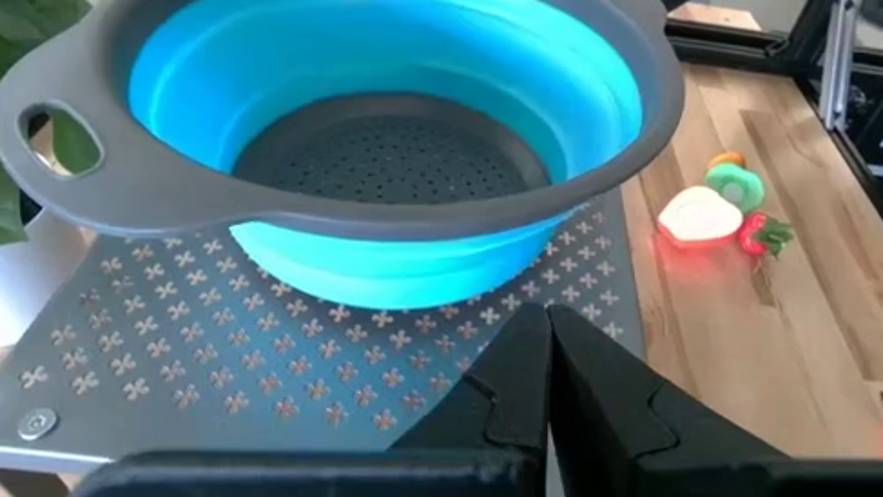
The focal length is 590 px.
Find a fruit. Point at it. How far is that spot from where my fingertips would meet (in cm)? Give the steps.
Where the fingertips would meet: pixel (544, 343), depth ≈ 11.0 cm
Fruit: pixel (766, 234), depth ≈ 48.9 cm
Forward = object depth − fingertip depth = 48.9 − 11.0 = 37.9 cm
Right of the fingertips ≈ 22.1 cm
Down from the fingertips ≈ -2.4 cm
Total distance = √(forward² + right² + down²) = √(37.9² + 22.1² + (-2.4)²) = 43.9 cm
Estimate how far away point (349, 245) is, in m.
0.17
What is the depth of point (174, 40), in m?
0.23
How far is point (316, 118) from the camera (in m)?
0.29
